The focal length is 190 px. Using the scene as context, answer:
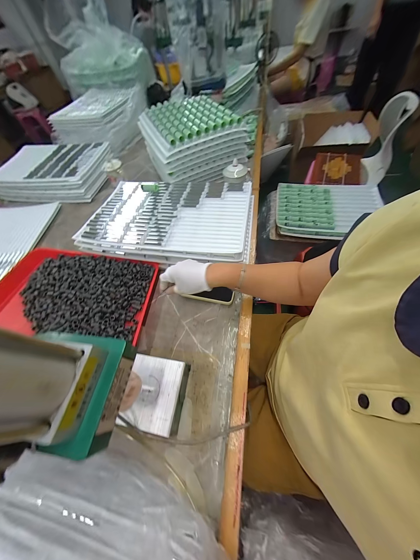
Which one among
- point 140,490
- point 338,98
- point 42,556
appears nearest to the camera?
point 42,556

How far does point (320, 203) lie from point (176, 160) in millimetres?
670

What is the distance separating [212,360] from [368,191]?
3.546ft

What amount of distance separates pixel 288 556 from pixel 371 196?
47.05 inches

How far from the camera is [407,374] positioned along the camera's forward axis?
0.155 metres

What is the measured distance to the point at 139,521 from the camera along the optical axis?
0.265 metres

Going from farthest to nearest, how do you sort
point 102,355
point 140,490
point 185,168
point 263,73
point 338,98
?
1. point 338,98
2. point 263,73
3. point 185,168
4. point 140,490
5. point 102,355

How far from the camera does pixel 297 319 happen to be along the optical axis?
1.809 feet

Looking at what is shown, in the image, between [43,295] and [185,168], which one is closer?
[43,295]

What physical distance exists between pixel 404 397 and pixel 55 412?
0.932 ft

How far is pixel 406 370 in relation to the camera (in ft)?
0.513

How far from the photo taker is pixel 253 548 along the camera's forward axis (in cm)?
31.6

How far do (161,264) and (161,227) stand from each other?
0.109 meters

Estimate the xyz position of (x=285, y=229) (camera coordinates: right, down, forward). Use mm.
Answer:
(335, -226, 824)

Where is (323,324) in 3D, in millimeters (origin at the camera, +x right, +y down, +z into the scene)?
(153, 60, 251)

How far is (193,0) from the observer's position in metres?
0.693

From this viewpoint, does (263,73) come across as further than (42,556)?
Yes

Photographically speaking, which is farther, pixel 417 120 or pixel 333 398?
pixel 417 120

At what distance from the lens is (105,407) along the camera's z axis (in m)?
0.175

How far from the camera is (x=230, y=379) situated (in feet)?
1.304

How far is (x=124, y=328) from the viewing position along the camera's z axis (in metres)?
0.471

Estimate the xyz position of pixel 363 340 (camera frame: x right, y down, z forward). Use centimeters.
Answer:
(16.2, 6.4, 19.6)

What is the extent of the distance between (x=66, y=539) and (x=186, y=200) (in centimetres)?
70.6
